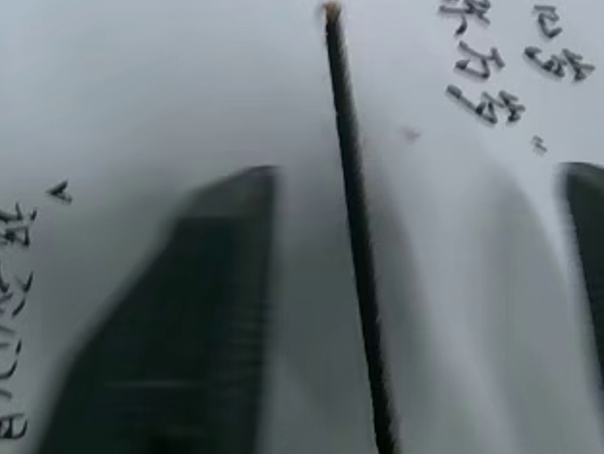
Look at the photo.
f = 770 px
Prompt: Does the spot at pixel (278, 76) appear closer to the camera than the spot at pixel (458, 433) in this picture? Return a boolean.
Response: False

Prompt: Estimate the distance from the camera to the spot at pixel (593, 209).
Response: Its depth is about 3.6 inches.

Prompt: Is the spot at pixel (190, 219) in front of the spot at pixel (51, 205), as seen from the camera? Return a boolean.
Response: True

Prompt: Depth to the spot at pixel (168, 12), please.
Response: The depth is 5.2 inches.

Prompt: How far off is the spot at pixel (473, 342) from whoever took this picture?
Response: Its depth is about 4.4 inches.

